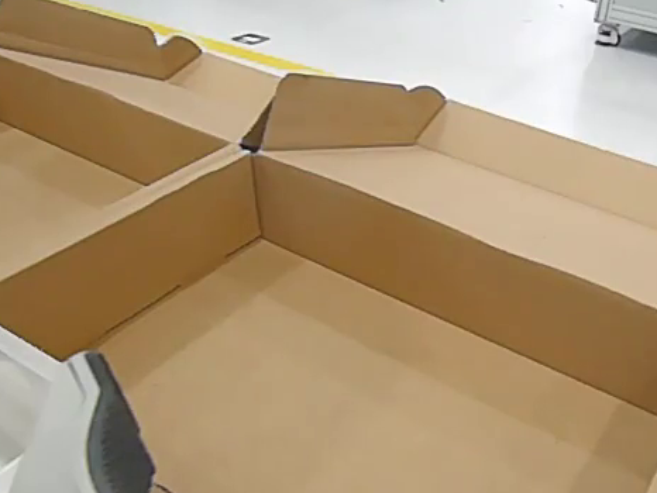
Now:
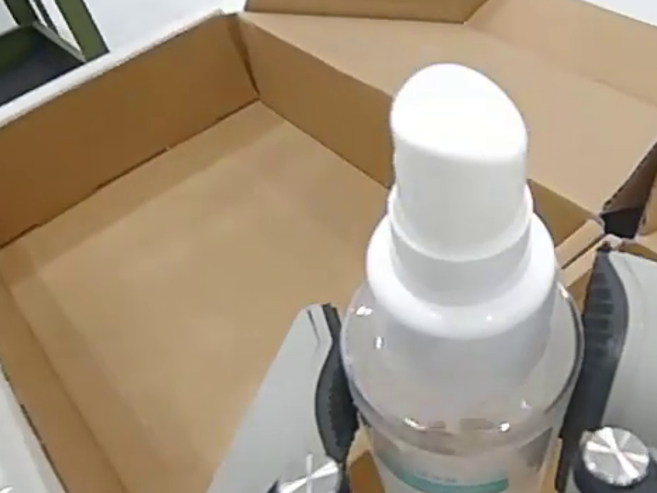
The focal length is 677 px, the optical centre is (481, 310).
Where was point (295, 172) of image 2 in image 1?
[23, 158]
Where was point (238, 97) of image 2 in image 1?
out of view
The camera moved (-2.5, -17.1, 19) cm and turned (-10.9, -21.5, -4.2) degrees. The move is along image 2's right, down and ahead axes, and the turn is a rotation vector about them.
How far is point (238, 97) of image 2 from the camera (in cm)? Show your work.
Match in image 1: out of view, so can't triangulate
Depth by eye ≈ 46.8 cm
